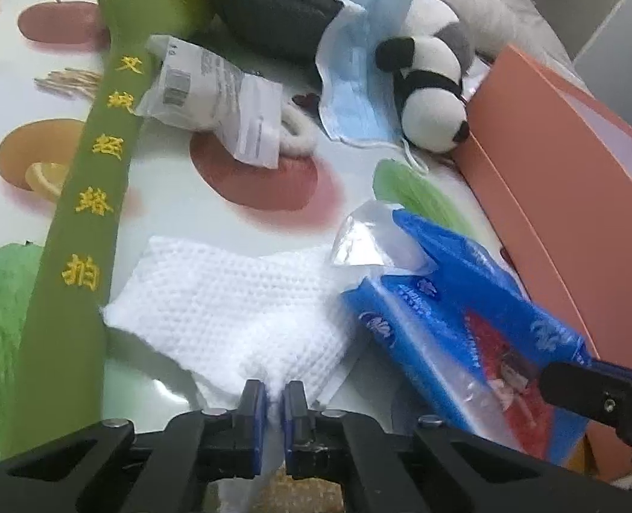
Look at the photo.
- closest to lens, the spot at pixel [50, 6] or the long green padded stick at [78, 245]: long green padded stick at [78, 245]
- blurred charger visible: False
- the spot at pixel [546, 41] distance from lens (cm): 107.3
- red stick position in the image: Not found
- distance camera to the white textured cloth at [230, 305] (cm): 18.0
